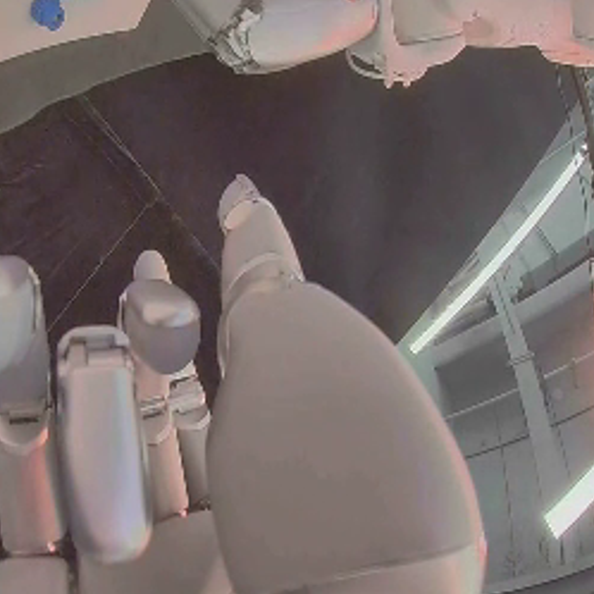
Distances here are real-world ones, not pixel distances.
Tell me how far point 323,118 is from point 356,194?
20.9cm

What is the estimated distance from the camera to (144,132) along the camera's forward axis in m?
0.771

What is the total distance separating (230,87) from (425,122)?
52.8cm

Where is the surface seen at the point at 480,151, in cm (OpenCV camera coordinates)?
(56.1, -34.9, 87.1)

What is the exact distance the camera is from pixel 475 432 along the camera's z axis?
2.350m

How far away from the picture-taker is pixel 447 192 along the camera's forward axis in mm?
936

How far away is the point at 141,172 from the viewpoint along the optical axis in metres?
0.810

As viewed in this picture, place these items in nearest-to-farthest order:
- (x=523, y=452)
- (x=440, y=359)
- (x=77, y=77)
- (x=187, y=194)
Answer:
(x=77, y=77) → (x=187, y=194) → (x=523, y=452) → (x=440, y=359)

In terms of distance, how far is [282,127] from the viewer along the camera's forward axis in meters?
0.811

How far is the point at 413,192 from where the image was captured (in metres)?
0.932

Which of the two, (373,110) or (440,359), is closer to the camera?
(373,110)

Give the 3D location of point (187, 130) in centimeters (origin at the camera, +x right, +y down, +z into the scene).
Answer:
(-28.3, -36.2, 78.6)

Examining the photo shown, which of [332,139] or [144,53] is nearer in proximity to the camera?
[144,53]

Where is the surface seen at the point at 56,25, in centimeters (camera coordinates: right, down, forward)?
(-16.6, -16.3, 16.0)

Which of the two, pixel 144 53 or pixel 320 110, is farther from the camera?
pixel 320 110

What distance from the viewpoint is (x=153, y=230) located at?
873 mm

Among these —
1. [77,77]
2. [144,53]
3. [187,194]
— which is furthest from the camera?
[187,194]

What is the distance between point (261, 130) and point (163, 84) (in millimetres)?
272

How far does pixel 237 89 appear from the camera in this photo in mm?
746

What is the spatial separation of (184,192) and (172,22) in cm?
53.9

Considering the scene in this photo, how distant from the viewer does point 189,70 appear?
2.305 feet

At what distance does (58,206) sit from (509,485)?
9.202ft

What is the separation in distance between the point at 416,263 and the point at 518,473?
1859mm
